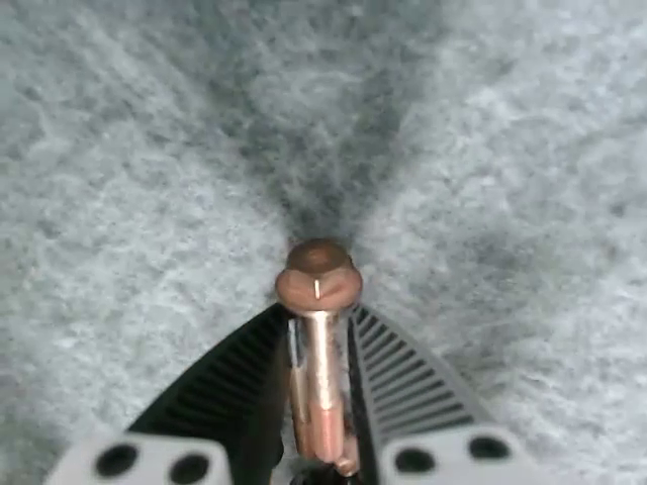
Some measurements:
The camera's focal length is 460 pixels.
> Camera distance of the bolt at (318, 334)?
A: 0.235m
B: 0.118m
C: 0.935m
D: 0.469m
B
> I wonder if the spot at (108, 222) is further away from the camera than the spot at (409, 416).
A: No
B: Yes
B
> Would the spot at (81, 349) be more than 0.09m from the camera in this shot?
A: Yes
B: No
A
> What's farther from the viewpoint: the spot at (60, 381) or the spot at (243, 314)?
A: the spot at (60, 381)
B: the spot at (243, 314)
A
> Depth-wise, the spot at (402, 446) or the spot at (435, 232): which comes first?
A: the spot at (435, 232)
B: the spot at (402, 446)
B
> Give an estimate of the distance between the spot at (243, 314) and the bolt at (318, 334).
A: 0.045m
B: 0.023m
A
